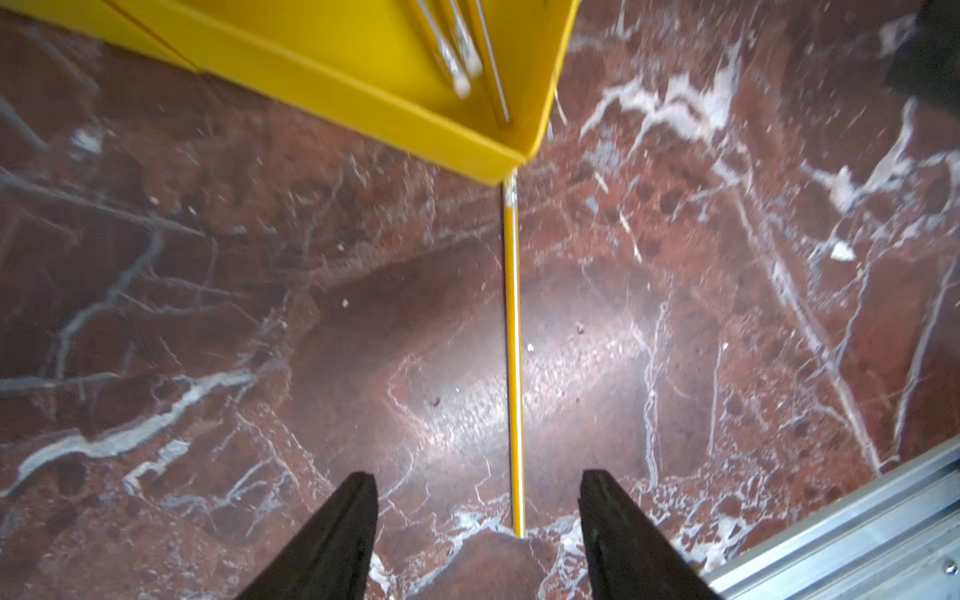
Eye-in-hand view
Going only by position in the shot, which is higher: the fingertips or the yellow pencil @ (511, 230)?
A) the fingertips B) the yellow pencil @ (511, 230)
B
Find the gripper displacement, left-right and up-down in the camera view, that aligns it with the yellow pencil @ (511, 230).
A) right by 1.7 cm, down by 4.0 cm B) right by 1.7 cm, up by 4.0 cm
B
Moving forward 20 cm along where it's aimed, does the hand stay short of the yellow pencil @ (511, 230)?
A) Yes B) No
B
